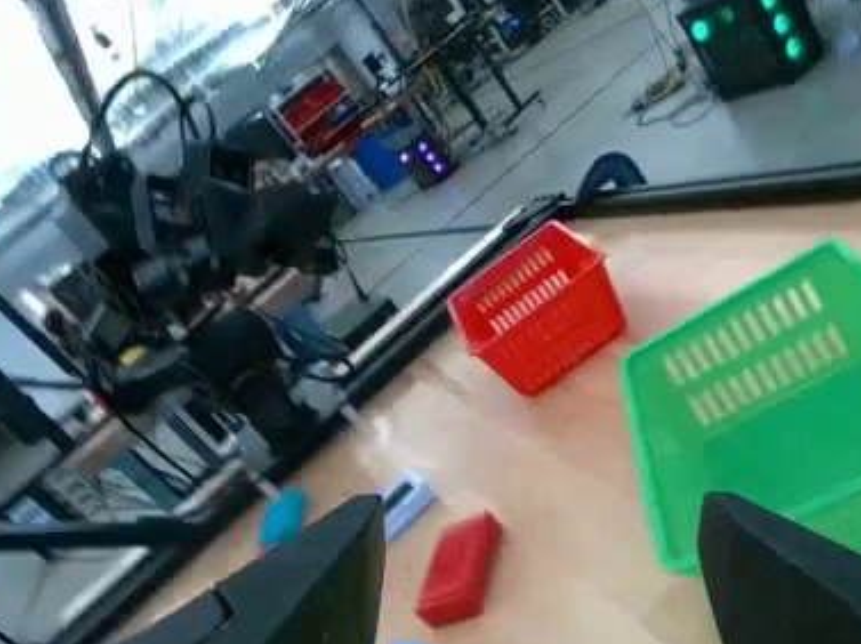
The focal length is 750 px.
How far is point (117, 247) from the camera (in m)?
0.600
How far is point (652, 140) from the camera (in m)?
3.973
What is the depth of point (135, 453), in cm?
189.8
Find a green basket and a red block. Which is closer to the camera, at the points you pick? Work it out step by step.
Green basket: pixel (811, 403), depth: about 34.2 cm
Red block: pixel (455, 583), depth: about 38.4 cm
Depths: 34.2 < 38.4
Answer: green basket
